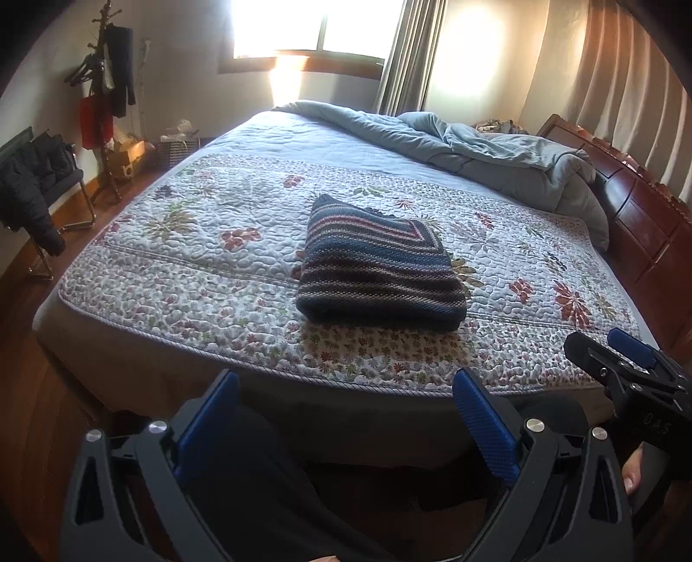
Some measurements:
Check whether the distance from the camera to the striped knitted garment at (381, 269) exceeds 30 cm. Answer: Yes.
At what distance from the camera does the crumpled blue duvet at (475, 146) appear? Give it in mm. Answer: 999 mm.
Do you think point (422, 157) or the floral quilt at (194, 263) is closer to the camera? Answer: The floral quilt at (194, 263).
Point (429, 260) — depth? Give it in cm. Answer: 42.0 cm.
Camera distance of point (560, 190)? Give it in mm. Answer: 834 mm.
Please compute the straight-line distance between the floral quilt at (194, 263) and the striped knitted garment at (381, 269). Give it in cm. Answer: 31.4 cm.
